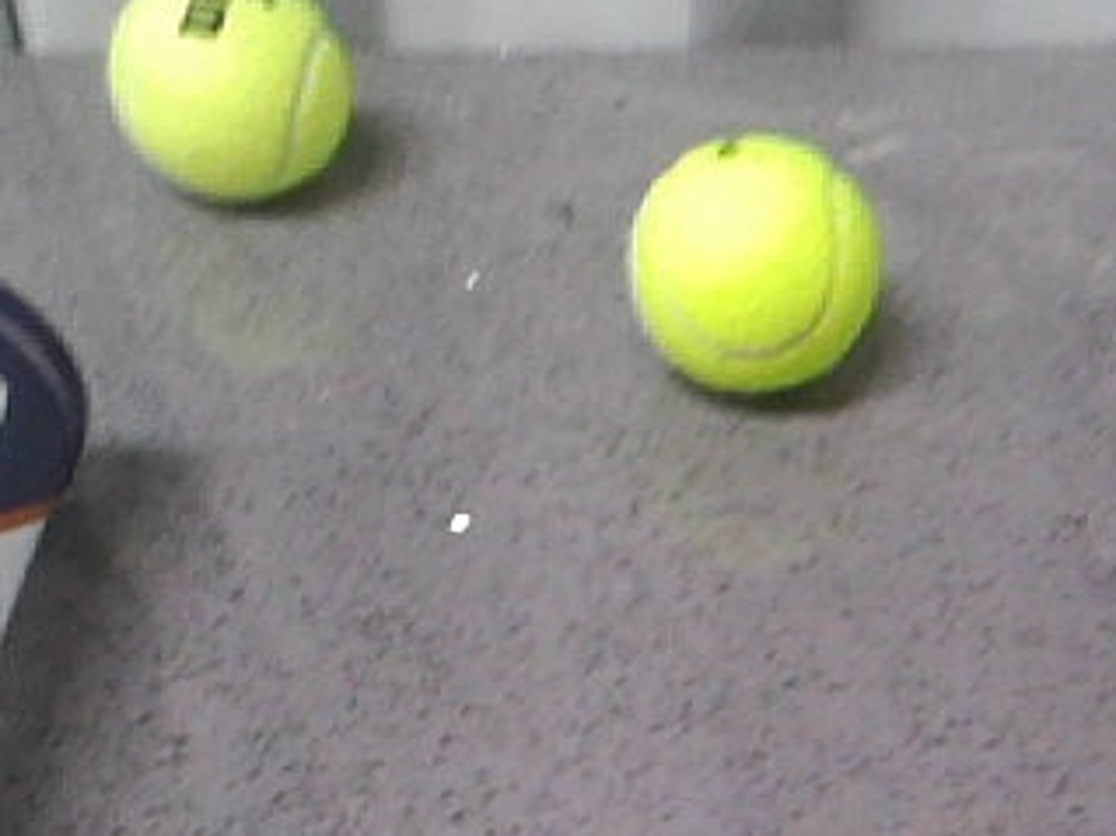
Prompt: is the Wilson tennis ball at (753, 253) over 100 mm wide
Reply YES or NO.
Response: NO

